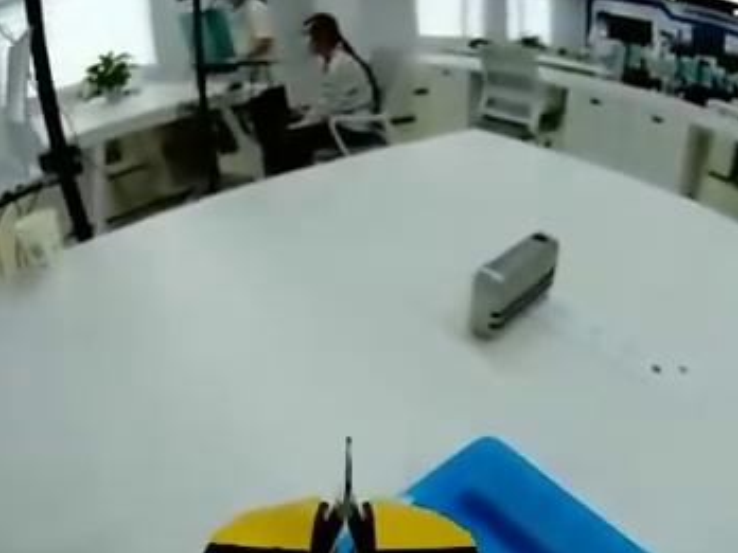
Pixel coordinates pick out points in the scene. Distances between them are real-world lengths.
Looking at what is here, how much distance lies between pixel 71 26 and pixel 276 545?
173.43 inches

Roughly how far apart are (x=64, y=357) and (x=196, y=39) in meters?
1.52

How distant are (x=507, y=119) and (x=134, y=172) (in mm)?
2847

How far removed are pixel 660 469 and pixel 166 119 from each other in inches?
84.55

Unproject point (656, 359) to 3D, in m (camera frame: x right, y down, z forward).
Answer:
(0.279, 0.078, 0.367)

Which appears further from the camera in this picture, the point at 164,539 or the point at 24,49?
the point at 24,49

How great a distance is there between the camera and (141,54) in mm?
3414

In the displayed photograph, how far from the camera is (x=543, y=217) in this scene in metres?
0.63

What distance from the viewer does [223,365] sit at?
1.235 feet

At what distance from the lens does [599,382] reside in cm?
34.9

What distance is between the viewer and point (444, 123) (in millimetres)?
3194

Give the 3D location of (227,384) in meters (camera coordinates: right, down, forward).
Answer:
(-0.118, 0.091, 0.357)

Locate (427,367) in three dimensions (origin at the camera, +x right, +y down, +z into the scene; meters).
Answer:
(0.050, 0.077, 0.376)

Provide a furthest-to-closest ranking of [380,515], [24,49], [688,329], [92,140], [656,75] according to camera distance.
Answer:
1. [656,75]
2. [92,140]
3. [24,49]
4. [688,329]
5. [380,515]

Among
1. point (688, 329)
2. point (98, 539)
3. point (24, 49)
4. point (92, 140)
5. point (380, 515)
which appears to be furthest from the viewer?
point (92, 140)

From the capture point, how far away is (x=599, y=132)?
2.24m

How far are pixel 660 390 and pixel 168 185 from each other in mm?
2660

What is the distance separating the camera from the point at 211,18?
1472mm

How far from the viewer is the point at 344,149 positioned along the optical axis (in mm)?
2250

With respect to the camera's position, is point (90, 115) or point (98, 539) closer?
point (98, 539)

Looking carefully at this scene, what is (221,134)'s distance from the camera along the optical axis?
2190mm

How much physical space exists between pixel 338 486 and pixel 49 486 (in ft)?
0.73

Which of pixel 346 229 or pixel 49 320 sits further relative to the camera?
pixel 346 229
